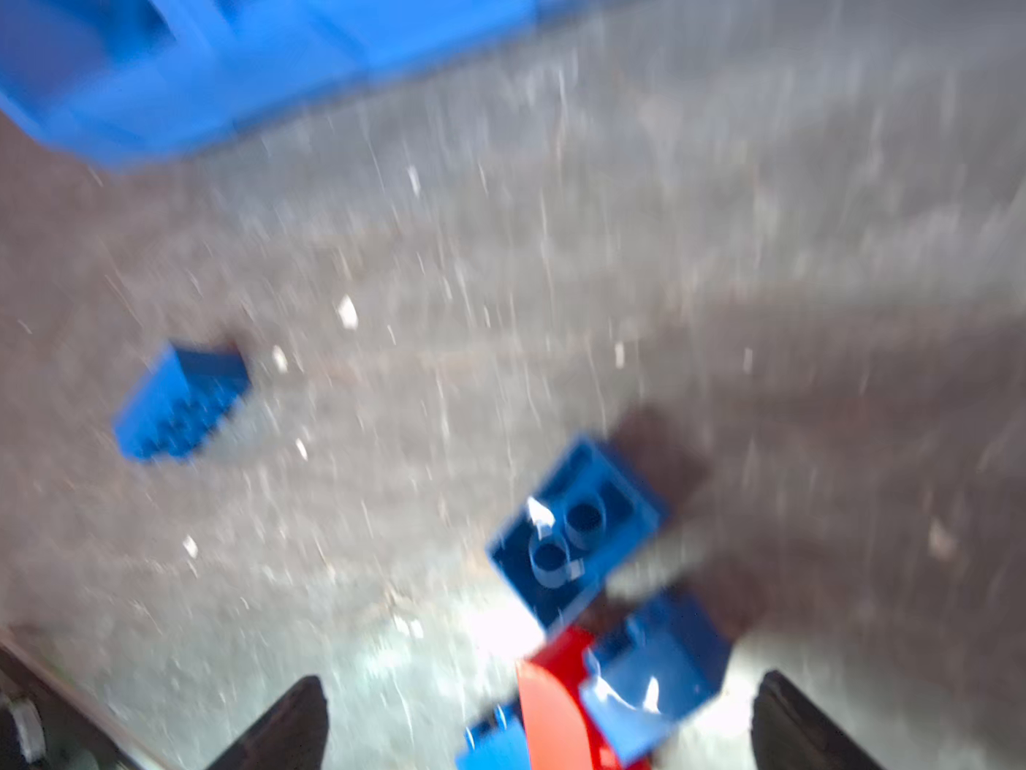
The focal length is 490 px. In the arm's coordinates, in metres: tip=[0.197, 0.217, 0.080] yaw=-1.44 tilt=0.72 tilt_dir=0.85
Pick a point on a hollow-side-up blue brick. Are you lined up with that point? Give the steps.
Hollow-side-up blue brick: pixel (574, 532)
Going straight down, the gripper lands at: (610, 634)
Gap right in the picture ≈ -0.011 m
Gap up in the picture ≈ 0.025 m
Picture right, in the arm's axes = (cos(yaw), sin(yaw)) = (cos(-1.44), sin(-1.44)) = (0.130, -0.991)
Picture up, in the arm's axes = (-sin(yaw), cos(yaw)) = (0.991, 0.130)
Move = gap right × picture right + gap up × picture up = -0.011 × (0.130, -0.991) + 0.025 × (0.991, 0.130) = (0.023, 0.014) m
Goal = tip + move = (0.197, 0.217) + (0.023, 0.014) = (0.220, 0.231) m
Distance to move = √(0.023² + 0.014²) = 0.027 m
Lined up (within 0.02 m)? 0.027 ≥ 0.02, so no
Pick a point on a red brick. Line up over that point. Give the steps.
Red brick: pixel (563, 759)
Going straight down, the gripper lands at: (610, 634)
Gap right in the picture ≈ -0.012 m
Gap up in the picture ≈ -0.031 m
Picture right, in the arm's axes = (cos(yaw), sin(yaw)) = (cos(-1.44), sin(-1.44)) = (0.130, -0.991)
Picture up, in the arm's axes = (-sin(yaw), cos(yaw)) = (0.991, 0.130)
Move = gap right × picture right + gap up × picture up = -0.012 × (0.130, -0.991) + (-0.031) × (0.991, 0.130) = (-0.032, 0.008) m
Goal = tip + move = (0.197, 0.217) + (-0.032, 0.008) = (0.165, 0.225) m
Distance to move = √((-0.032)² + 0.008²) = 0.033 m
Lined up before the move (within 0.02 m)? 0.033 ≥ 0.02, so no
